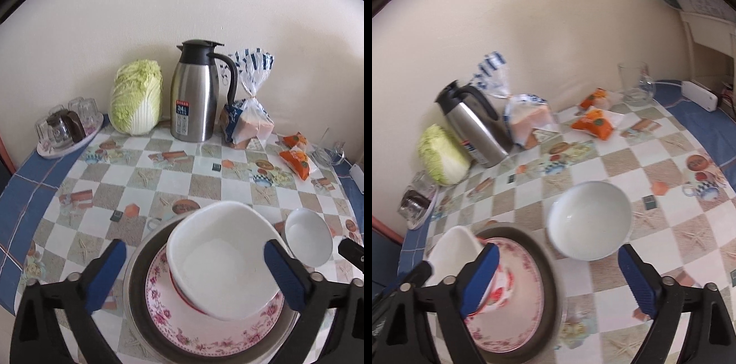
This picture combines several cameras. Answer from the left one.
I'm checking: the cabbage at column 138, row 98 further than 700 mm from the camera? Nope
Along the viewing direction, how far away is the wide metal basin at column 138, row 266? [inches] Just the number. 7.5
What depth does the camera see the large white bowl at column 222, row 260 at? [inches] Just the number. 6.9
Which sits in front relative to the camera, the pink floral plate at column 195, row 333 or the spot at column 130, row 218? pink floral plate at column 195, row 333
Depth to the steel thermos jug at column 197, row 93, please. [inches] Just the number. 14.5
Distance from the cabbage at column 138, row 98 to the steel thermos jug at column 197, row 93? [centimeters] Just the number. 14.0
